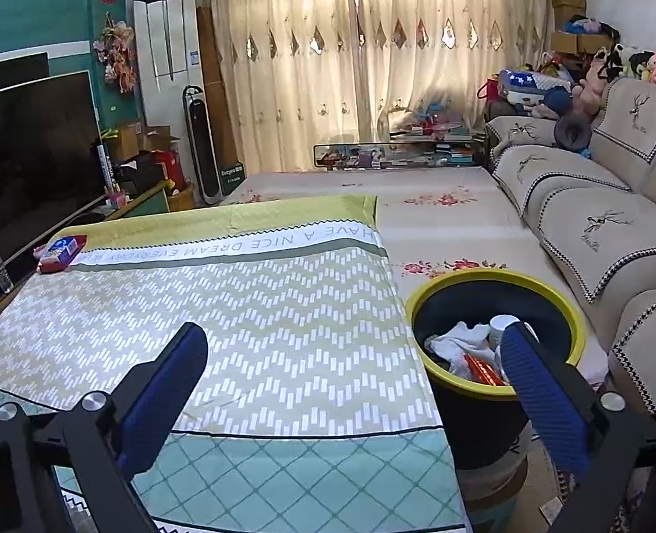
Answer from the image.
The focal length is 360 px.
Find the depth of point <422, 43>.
229.8 cm

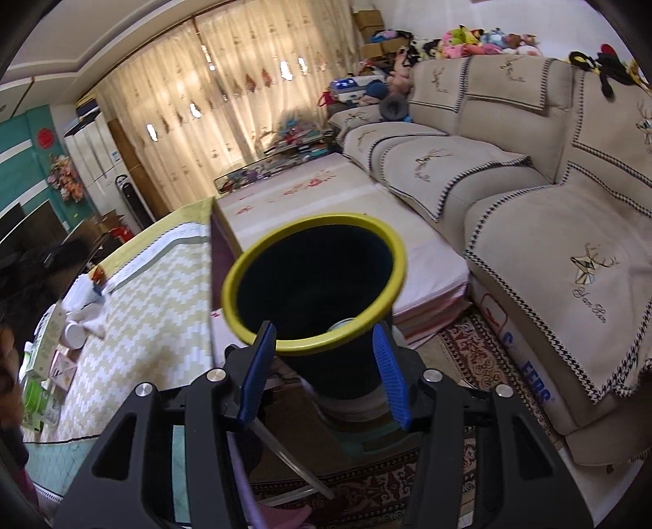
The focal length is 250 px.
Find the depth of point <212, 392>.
6.5 cm

